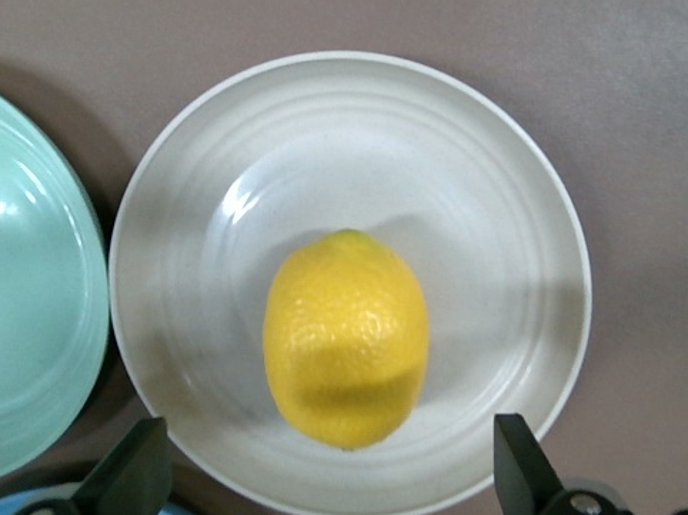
EE-frame vertical error the beige plate seen at (339, 77)	4.3 inches up
TCP correction for the lemon seen at (347, 337)	0.2 inches right / 0.7 inches up
the beige plate seen at (339, 77) offset from the gripper tips along pointing direction	2.6 inches
